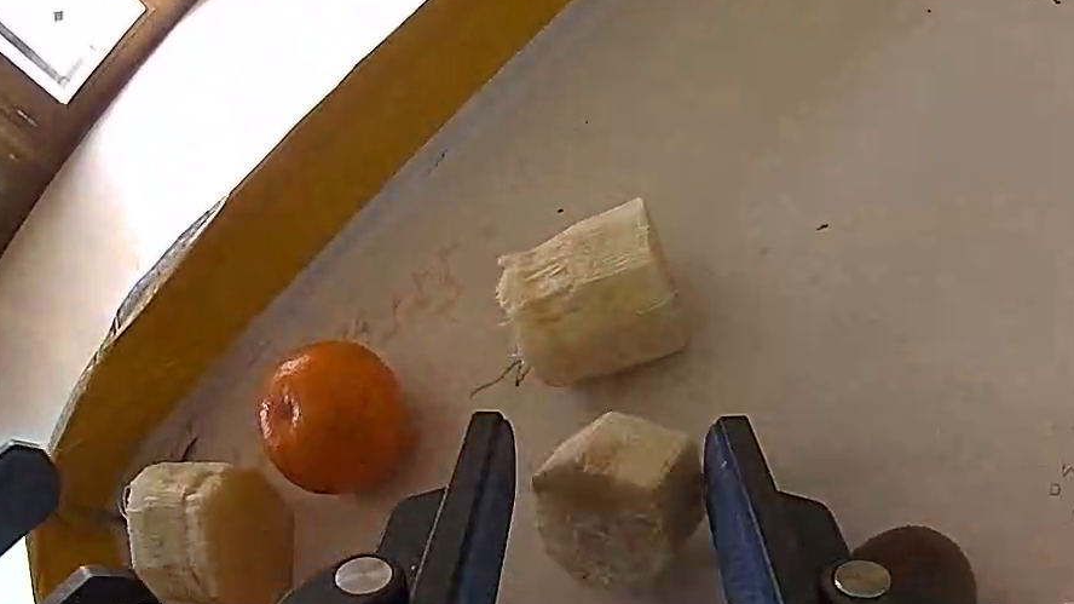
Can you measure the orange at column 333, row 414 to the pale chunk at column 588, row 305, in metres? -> Estimated: 0.060 metres.
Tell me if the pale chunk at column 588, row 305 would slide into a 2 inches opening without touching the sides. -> yes
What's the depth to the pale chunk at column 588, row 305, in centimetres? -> 13.8 centimetres.
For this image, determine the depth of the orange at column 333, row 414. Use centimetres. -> 14.8 centimetres or so.
